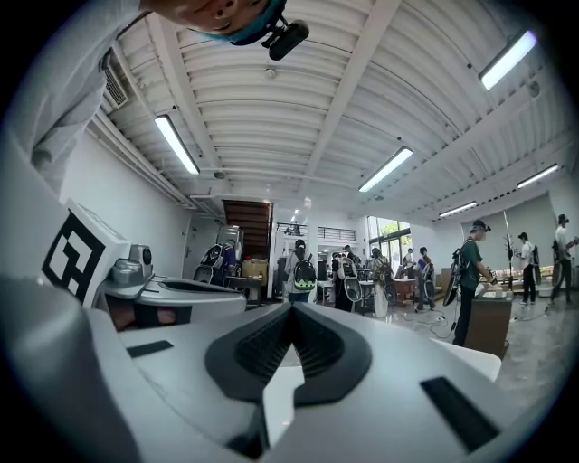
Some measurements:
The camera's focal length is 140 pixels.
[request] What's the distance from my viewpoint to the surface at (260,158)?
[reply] Approx. 7.1 ft
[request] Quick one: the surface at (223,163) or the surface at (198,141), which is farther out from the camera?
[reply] The surface at (223,163)
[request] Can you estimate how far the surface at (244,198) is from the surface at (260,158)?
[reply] Approx. 4.0 ft
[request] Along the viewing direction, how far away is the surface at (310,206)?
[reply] Approx. 10.7 ft
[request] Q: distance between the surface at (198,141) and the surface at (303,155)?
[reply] Approx. 5.3 ft
